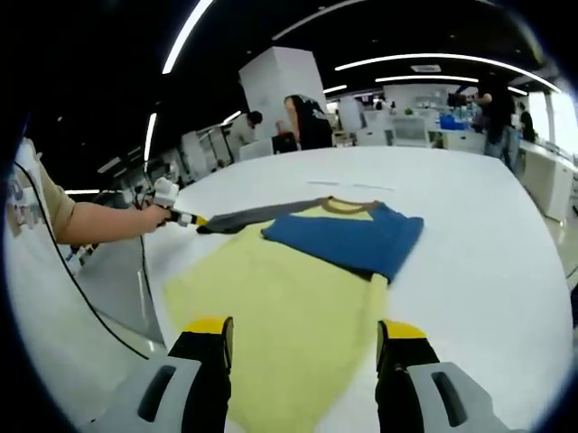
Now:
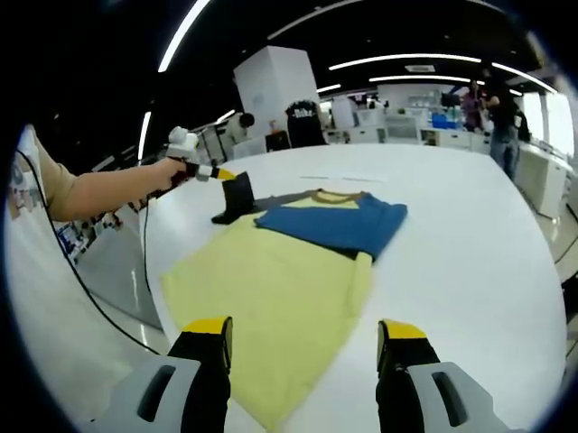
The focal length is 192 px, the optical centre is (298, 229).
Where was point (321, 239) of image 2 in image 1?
[333, 255]
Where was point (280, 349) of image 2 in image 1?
[289, 378]
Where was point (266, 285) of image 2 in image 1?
[274, 306]
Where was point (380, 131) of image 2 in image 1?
[388, 132]
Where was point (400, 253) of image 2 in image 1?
[416, 273]
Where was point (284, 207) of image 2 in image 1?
[293, 217]
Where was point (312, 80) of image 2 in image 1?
[319, 81]
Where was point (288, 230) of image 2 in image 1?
[297, 243]
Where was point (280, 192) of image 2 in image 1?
[288, 199]
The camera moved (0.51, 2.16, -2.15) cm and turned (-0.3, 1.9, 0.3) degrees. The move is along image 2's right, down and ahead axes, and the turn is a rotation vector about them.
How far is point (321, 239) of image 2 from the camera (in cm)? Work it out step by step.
In image 1: (333, 255)
Lens distortion: small
Corrected for the turn = (333, 255) rotated by (0.3, -1.9, -0.3) degrees = (327, 254)
Disparity in y = 254 - 239 = 15 px
Pixels from centre = 254 - 229 = 25 px
Depth = (focal length * move down - pixels from centre * move ahead) / disparity = (192 * 2.16 - 25 * (-2.15)) / 15 = (414.72 - (-53.75)) / 15 = 468.47 / 15 = 31.2 cm
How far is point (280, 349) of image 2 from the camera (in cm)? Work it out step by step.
In image 1: (289, 378)
Lens distortion: too large to triangulate
Estimated depth ~ 16.5 cm
